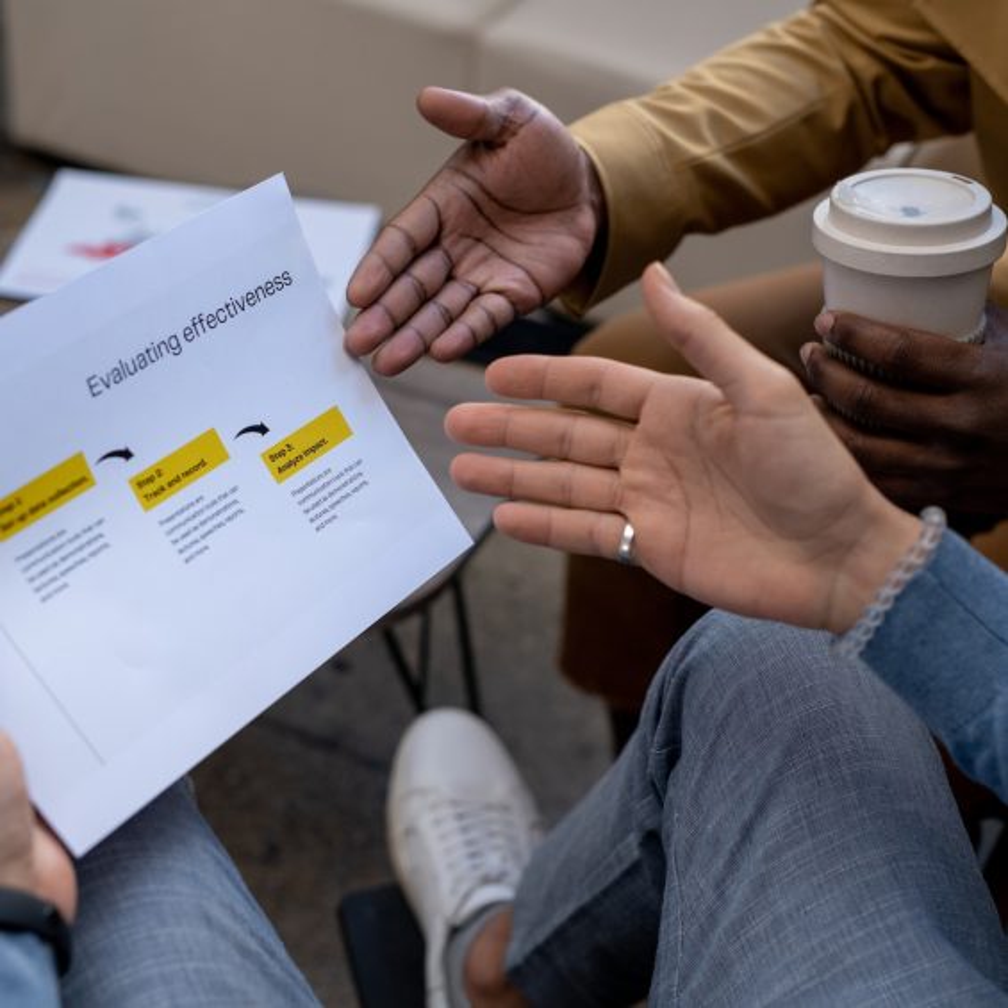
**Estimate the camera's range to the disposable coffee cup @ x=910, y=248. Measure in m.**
0.880 meters.

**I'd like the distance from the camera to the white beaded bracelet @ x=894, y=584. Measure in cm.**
78.4 centimeters.

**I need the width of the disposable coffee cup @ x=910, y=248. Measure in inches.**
3.1 inches.

